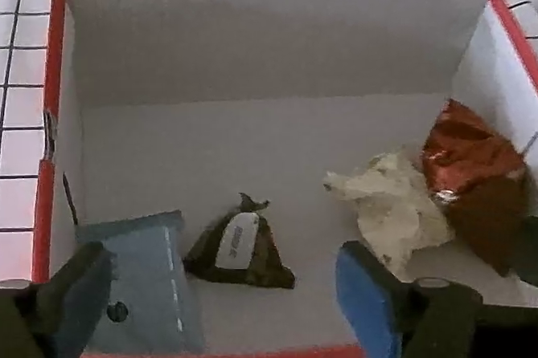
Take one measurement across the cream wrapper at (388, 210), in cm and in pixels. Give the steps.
True size ≈ 4.8 cm
Edges: (359, 231), (426, 185)
Apparent size = √((426 - 359)² + (231 - 185)²) = 81 px
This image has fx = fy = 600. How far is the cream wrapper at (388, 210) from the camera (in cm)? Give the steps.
Distance from the camera = focal length · true size / apparent size = 600 · 4.8 / 81 = 35.6 cm
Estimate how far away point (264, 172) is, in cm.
38.9
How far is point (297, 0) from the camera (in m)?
0.36
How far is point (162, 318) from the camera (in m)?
0.31
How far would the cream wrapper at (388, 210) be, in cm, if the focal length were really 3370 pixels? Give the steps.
Distance from the camera = focal length · true size / apparent size = 3370 · 4.8 / 81 = 199.7 cm
